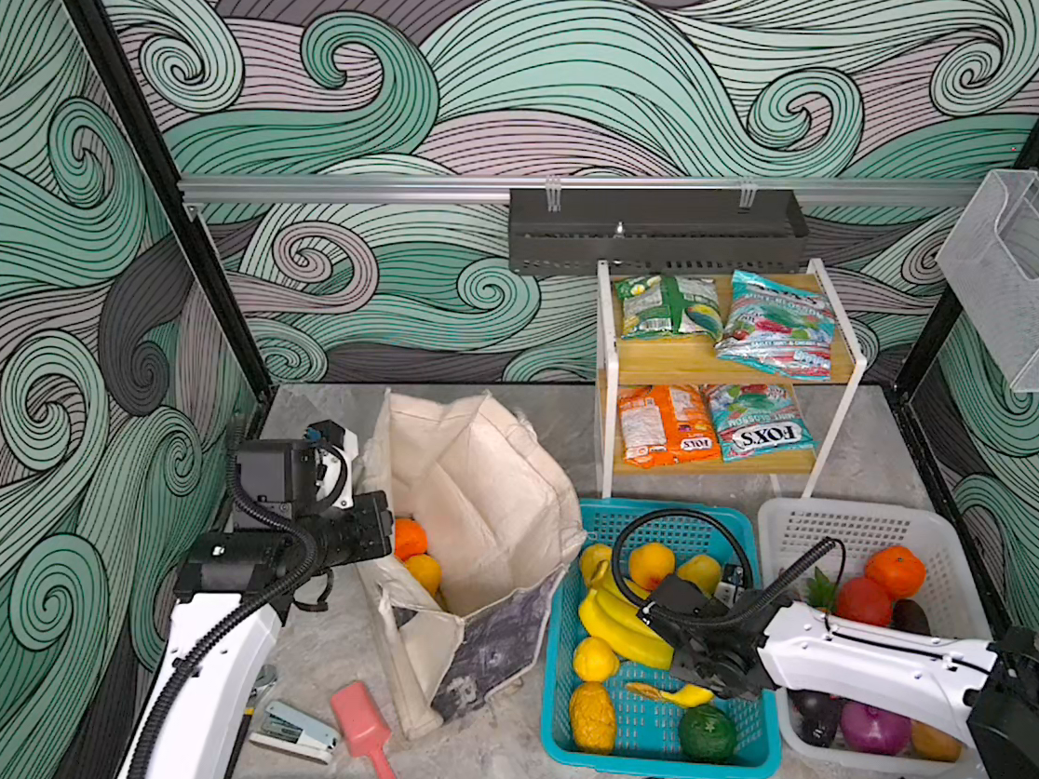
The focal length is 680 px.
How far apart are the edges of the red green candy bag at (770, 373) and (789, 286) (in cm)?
13.4
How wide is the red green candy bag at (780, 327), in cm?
11.7
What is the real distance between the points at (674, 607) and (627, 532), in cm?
14.3
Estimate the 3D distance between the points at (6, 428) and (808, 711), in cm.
93.1
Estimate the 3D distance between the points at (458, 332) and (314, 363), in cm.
28.3
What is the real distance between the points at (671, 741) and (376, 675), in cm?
39.0
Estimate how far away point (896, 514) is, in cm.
93.7
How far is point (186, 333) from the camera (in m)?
1.03
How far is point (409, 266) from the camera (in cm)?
108.8
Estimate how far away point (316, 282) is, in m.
1.11
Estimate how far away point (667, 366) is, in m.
0.79
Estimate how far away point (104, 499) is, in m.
0.85
